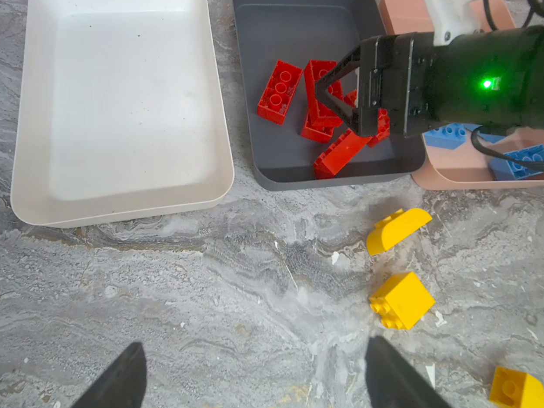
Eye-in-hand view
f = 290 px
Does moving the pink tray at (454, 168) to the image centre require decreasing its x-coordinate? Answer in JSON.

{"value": "yes"}

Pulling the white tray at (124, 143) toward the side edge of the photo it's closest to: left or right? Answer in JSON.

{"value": "left"}

